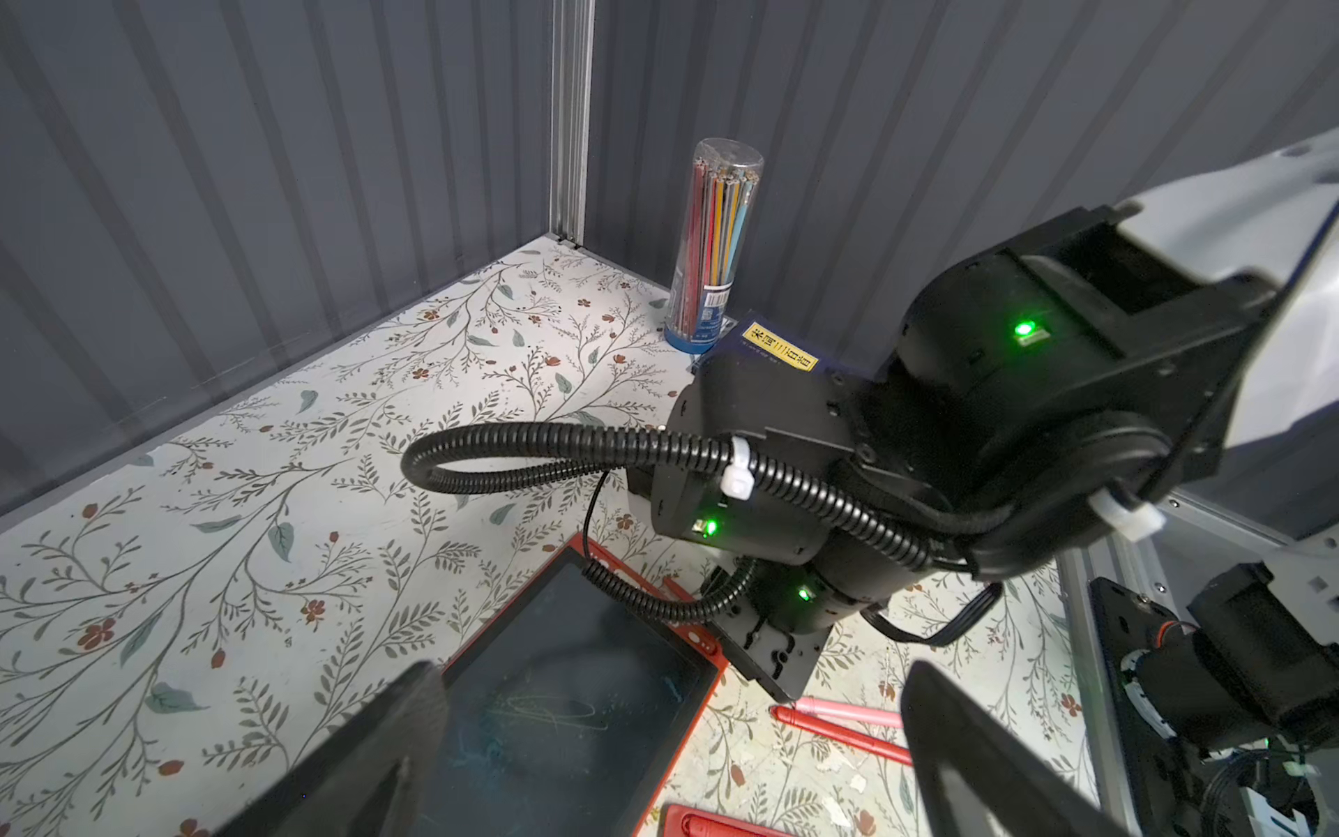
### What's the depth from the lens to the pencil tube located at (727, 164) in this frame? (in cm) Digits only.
43.9

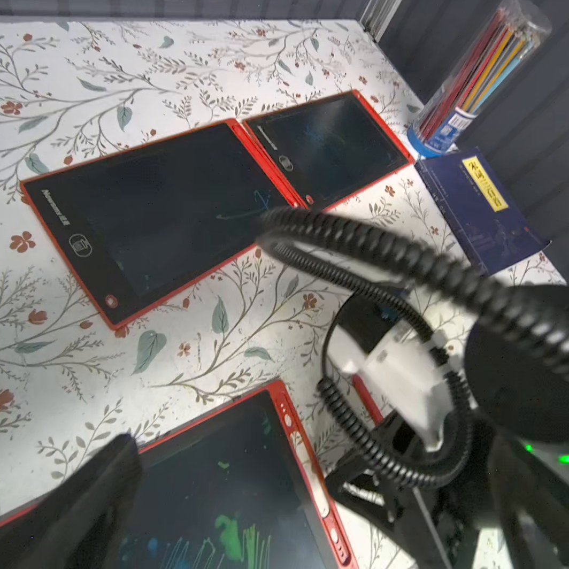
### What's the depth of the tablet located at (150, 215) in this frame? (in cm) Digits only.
32.3

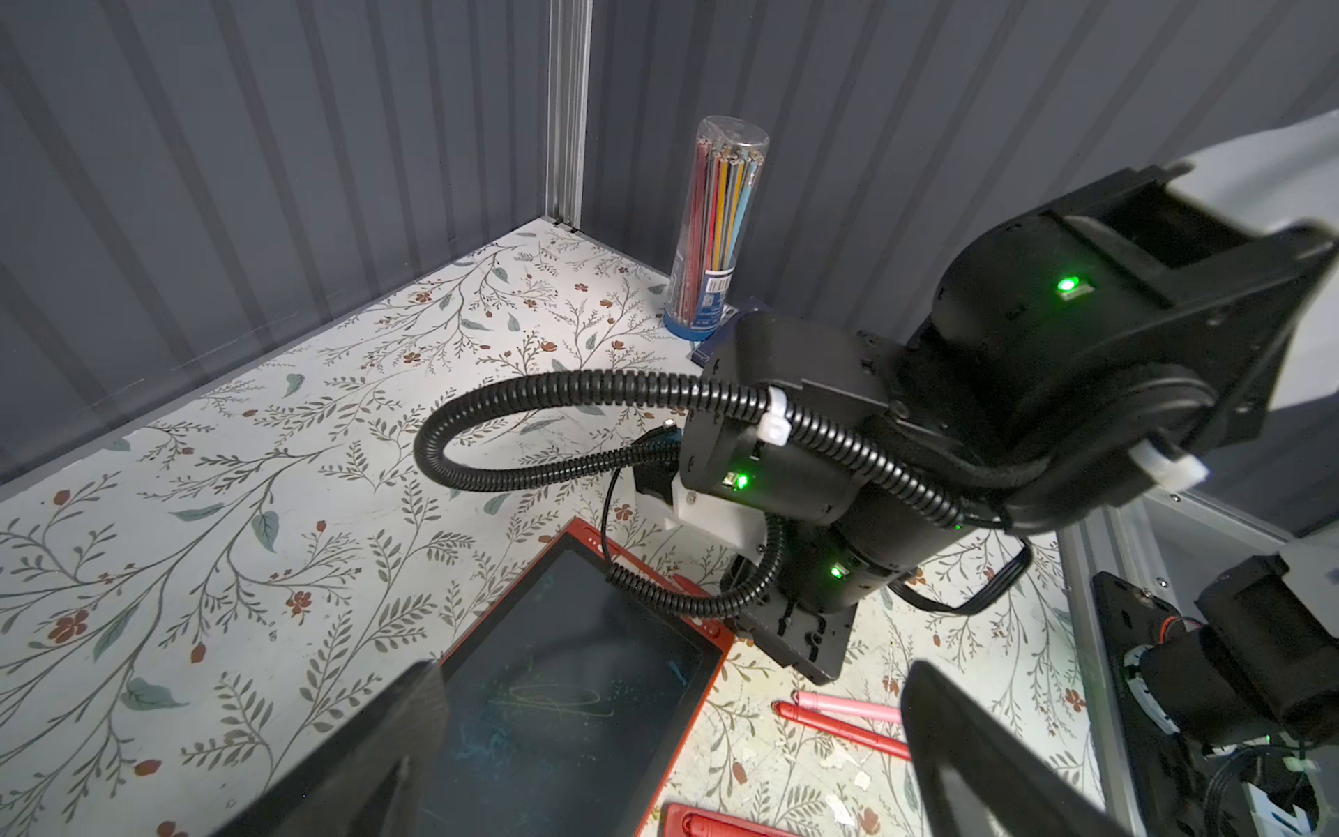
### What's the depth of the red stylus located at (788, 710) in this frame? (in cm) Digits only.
30.1

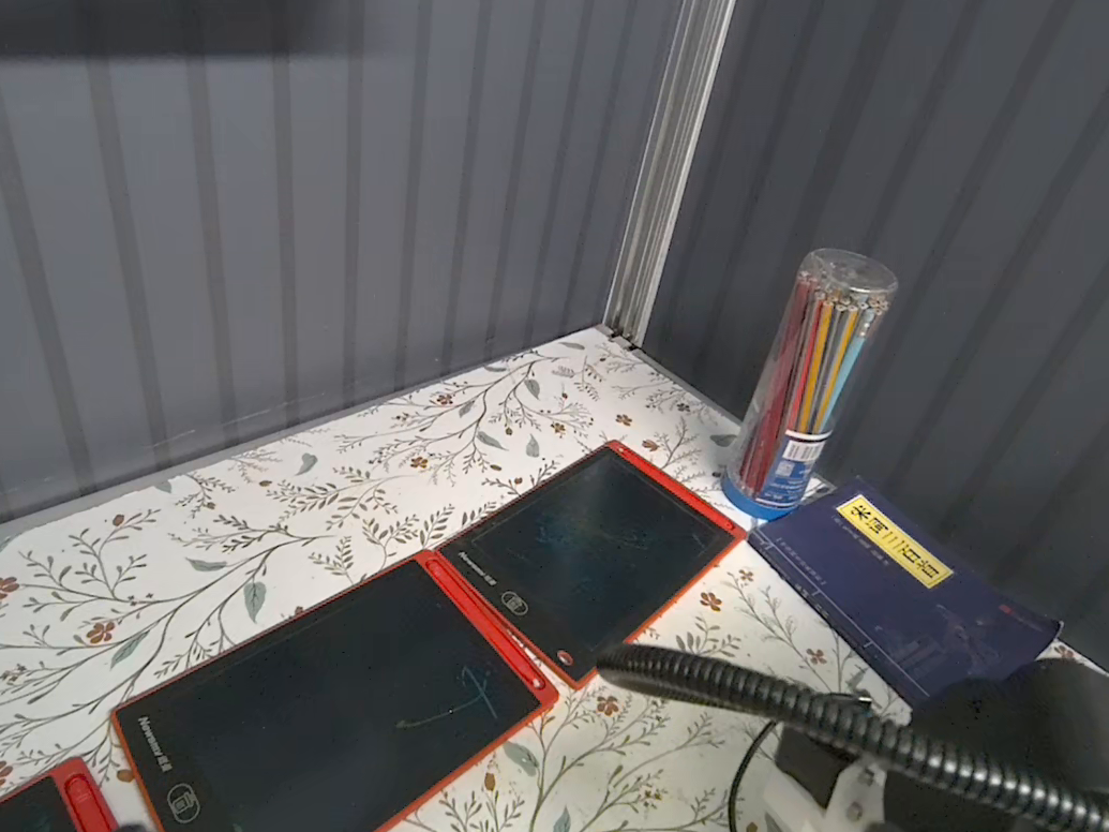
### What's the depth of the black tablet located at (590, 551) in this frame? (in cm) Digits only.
54.8

